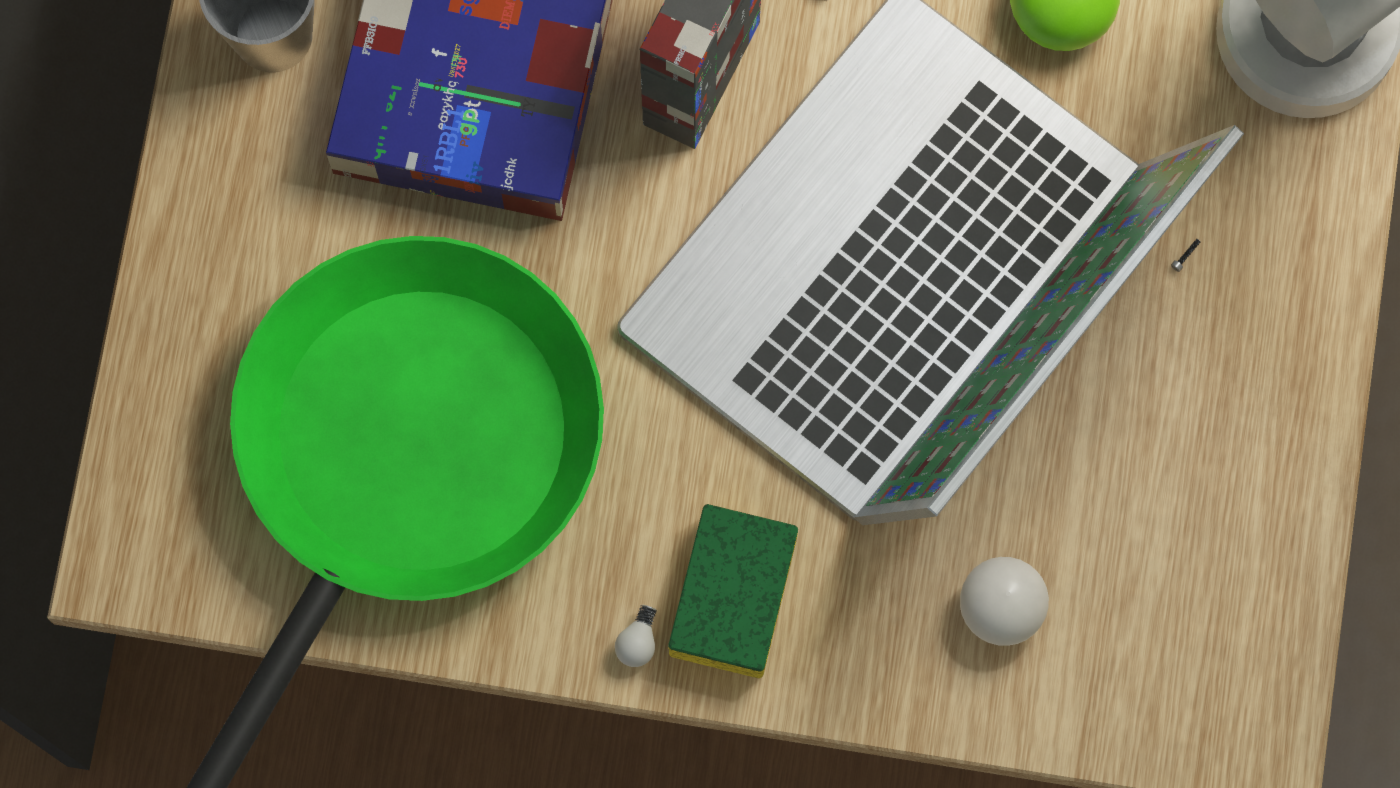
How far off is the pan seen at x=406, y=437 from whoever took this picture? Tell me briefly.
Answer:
Roughly 2.34 m from the viewpoint.
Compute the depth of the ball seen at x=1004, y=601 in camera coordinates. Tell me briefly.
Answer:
It's roughly 2.26 m from the lens.
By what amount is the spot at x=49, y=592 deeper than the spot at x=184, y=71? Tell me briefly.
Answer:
Around 0.53 m, I think.
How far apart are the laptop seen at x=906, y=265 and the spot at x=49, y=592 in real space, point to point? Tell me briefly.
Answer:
Straight line: 0.91 m.
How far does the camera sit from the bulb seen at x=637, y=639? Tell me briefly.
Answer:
Maybe 2.29 m.
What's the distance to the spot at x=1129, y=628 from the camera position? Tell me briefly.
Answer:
Estimated at 2.32 m.
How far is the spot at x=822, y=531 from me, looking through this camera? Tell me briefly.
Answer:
It's roughly 2.33 m from the lens.
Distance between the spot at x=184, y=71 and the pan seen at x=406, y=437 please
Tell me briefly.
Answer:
The distance is about 0.29 m.
